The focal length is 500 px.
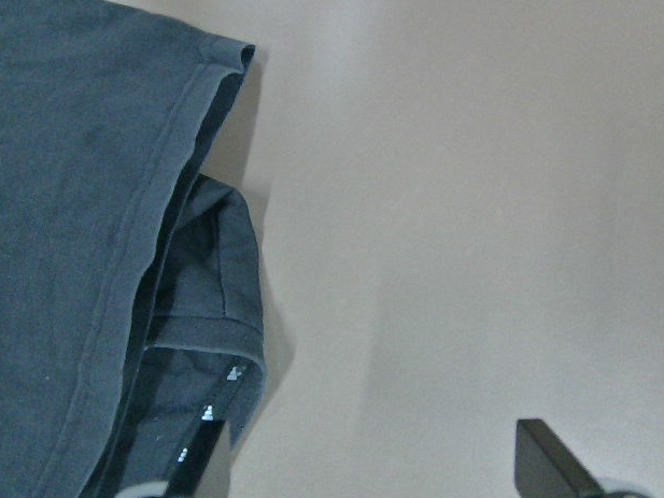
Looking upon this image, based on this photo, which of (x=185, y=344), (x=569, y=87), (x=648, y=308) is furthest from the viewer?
(x=569, y=87)

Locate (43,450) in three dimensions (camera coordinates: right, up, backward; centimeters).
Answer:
(-12.8, -8.9, -22.0)

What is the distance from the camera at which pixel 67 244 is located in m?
0.238

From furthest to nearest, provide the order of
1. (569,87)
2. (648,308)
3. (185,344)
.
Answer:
(569,87)
(648,308)
(185,344)

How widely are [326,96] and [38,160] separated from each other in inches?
6.03

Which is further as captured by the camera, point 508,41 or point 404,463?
point 508,41

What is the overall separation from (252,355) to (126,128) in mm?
131

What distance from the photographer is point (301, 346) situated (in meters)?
0.251

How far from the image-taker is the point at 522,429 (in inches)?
5.13

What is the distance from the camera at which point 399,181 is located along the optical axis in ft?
0.896

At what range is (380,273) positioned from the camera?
10.36 inches

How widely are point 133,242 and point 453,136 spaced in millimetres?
177

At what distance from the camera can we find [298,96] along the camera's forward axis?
0.923 feet

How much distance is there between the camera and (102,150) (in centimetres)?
24.9

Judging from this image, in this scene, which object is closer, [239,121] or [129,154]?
[129,154]

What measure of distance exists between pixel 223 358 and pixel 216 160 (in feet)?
0.347

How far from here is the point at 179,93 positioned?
261 millimetres

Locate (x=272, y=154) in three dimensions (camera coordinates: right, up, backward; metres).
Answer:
(-0.032, 0.052, -0.273)

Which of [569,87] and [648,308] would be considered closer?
[648,308]

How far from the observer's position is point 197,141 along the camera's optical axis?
0.255m

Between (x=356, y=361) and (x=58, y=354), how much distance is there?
14.1cm

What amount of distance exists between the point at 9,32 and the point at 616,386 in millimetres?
369

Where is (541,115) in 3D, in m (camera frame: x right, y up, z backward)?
(0.118, 0.075, -0.280)
